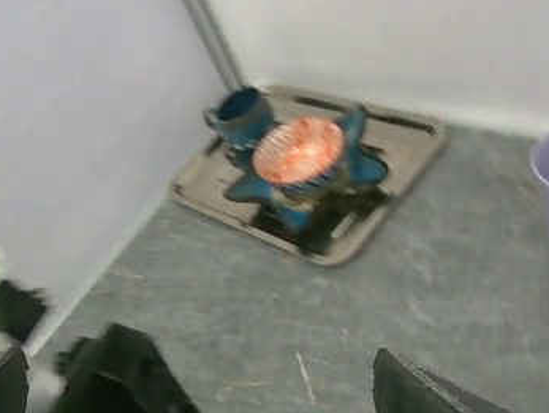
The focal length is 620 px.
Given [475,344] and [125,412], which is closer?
[125,412]

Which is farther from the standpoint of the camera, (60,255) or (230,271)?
(60,255)

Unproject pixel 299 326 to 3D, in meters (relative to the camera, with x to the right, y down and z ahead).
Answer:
(0.028, 0.138, 0.706)

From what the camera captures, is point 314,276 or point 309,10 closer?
point 314,276

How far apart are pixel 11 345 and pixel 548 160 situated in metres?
0.565

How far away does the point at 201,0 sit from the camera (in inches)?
38.79

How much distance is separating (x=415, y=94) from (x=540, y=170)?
0.319 m

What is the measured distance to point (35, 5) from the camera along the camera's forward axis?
0.800 metres

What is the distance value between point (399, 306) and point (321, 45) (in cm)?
42.1

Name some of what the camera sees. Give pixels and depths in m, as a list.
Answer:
- metal tray [408,157]: 0.826 m

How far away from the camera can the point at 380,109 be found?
90.5 centimetres

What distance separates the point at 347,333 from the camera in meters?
0.680

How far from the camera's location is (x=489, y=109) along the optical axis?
823 millimetres

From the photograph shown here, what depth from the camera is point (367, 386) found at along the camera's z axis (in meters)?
0.627

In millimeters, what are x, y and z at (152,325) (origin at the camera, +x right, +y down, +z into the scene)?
(-158, 154, 784)

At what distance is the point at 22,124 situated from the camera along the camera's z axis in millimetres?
818

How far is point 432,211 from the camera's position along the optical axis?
756mm

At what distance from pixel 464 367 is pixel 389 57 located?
43.8cm
